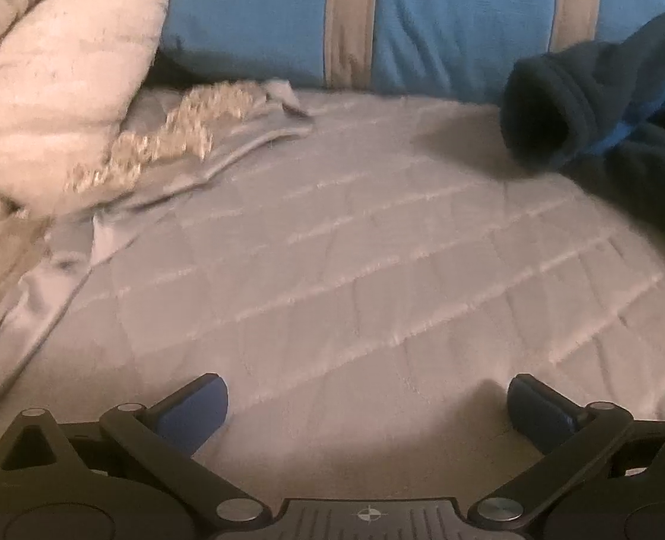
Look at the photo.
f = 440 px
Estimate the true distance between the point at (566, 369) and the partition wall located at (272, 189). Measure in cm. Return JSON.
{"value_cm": null}
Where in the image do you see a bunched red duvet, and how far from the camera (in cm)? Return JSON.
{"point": null, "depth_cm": null}
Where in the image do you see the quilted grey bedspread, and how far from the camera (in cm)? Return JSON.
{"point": [372, 267], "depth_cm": 20.1}
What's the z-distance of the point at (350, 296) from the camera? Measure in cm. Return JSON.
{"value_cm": 18.5}
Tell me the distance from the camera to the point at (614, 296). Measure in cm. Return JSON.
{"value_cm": 17.3}
